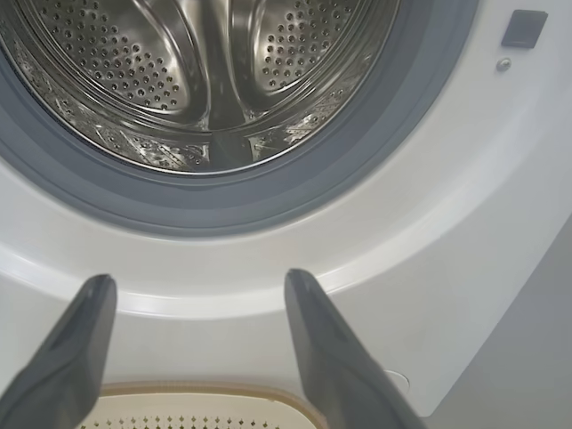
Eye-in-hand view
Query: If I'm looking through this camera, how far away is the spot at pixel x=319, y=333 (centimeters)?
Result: It's roughly 8.8 centimeters from the lens.
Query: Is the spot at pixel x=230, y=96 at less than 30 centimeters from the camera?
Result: no
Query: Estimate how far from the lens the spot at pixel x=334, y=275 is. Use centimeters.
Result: The camera is 38.3 centimeters from the spot at pixel x=334, y=275.
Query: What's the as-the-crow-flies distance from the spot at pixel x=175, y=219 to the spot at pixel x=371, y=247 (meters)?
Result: About 0.160 meters, straight-line.
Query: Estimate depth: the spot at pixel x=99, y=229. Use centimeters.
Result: The camera is 32.3 centimeters from the spot at pixel x=99, y=229.
